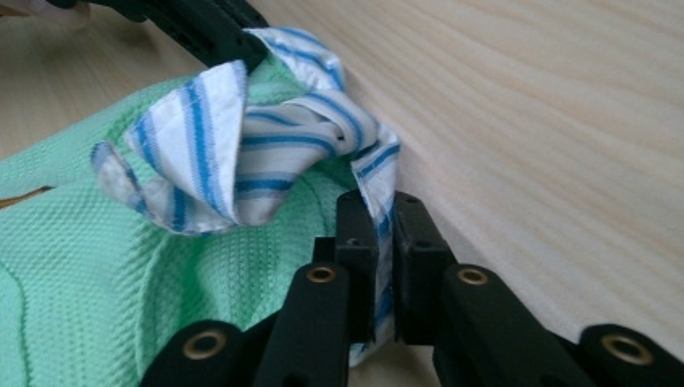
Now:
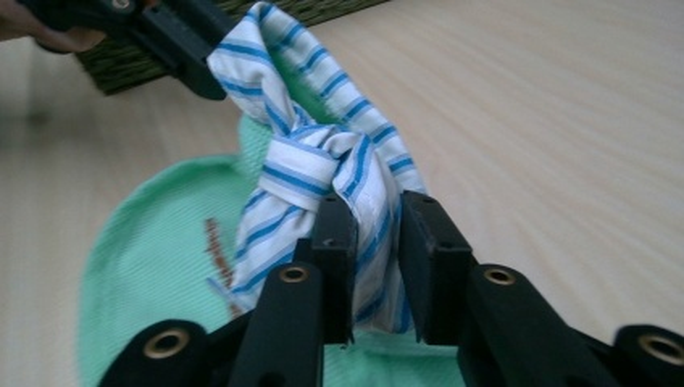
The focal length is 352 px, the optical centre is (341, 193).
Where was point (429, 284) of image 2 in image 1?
on the gripper
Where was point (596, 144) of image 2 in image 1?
[496, 76]
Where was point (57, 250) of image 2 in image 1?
out of view
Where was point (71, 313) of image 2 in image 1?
out of view
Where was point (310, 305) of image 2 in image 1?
on the gripper
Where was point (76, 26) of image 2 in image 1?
moved
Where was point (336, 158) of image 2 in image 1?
moved
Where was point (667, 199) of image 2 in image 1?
[585, 157]
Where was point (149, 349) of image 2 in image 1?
on the gripper
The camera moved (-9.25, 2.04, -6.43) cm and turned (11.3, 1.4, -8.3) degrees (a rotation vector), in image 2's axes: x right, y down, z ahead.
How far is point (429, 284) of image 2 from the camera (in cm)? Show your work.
Match in image 1: it moves with the camera, so can't triangulate
Depth by eye ≈ 7.3 cm
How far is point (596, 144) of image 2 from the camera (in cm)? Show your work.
Match in image 1: (496, 76)
Lens distortion: small
Corrected for the turn = (496, 76) rotated by (-11.3, -1.4, 8.3) degrees = (490, 171)
Disparity in x = 490 − 596 = -106 px
Pixels from centre = 490 − 341 = 149 px
Depth = (focal length × move right − pixels from centre × move ahead) ÷ disparity = (352 × (-9.25) − 149 × (-6.43)) ÷ (-106) = (-3256 − (-958.07)) ÷ (-106) = -2297.93 ÷ (-106) = 21.7 cm
